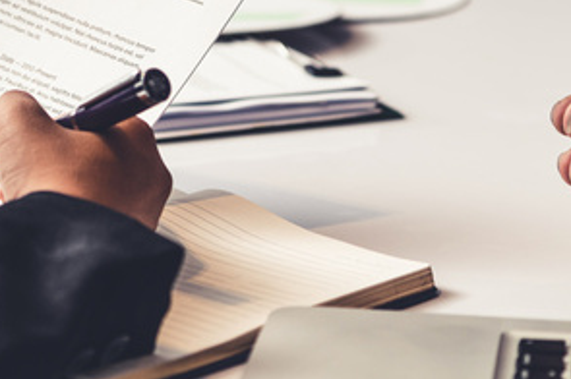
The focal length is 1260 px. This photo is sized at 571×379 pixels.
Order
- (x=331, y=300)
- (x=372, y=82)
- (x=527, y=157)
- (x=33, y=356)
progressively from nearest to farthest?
(x=33, y=356), (x=331, y=300), (x=527, y=157), (x=372, y=82)

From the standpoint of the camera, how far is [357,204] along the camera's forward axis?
2.72 ft

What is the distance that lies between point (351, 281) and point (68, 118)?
0.17m

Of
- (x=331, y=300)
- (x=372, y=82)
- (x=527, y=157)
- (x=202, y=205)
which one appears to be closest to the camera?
(x=331, y=300)

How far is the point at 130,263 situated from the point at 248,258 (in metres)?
0.15

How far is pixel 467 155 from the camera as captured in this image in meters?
0.92

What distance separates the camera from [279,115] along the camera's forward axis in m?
0.98

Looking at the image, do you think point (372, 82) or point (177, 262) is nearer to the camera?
point (177, 262)

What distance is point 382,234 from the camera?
77 centimetres

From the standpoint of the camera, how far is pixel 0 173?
66 centimetres

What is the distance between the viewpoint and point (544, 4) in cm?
134

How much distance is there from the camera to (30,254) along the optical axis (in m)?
0.57

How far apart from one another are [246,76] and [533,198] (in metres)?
0.29

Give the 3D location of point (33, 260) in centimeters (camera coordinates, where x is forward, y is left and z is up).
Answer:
(56, 11, -3)

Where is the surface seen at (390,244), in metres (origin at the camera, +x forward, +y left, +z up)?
(0.76, -0.06, -0.03)

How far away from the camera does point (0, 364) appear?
0.52 metres

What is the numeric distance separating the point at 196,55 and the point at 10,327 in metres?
0.21

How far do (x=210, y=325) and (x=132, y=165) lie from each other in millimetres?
96

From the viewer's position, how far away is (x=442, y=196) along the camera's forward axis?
2.76 ft

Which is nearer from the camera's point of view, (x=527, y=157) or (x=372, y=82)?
(x=527, y=157)

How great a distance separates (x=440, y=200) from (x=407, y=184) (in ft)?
0.11

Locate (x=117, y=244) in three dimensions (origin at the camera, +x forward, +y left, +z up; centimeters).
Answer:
(56, 7, -2)

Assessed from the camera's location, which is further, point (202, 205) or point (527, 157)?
point (527, 157)
